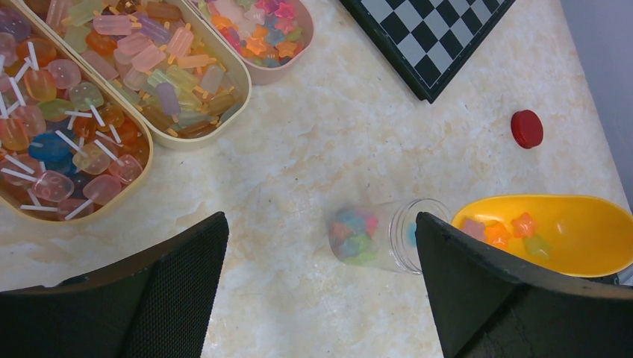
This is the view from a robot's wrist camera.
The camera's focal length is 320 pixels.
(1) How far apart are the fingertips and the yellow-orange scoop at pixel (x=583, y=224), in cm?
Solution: 21.3 centimeters
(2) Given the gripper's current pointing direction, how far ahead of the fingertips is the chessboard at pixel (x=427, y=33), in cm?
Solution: 35.7 centimeters
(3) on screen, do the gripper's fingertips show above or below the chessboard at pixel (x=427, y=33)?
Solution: below
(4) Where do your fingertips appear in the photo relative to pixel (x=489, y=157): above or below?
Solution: below
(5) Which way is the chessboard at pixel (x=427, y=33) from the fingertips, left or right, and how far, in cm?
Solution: 14.5 centimeters to the right
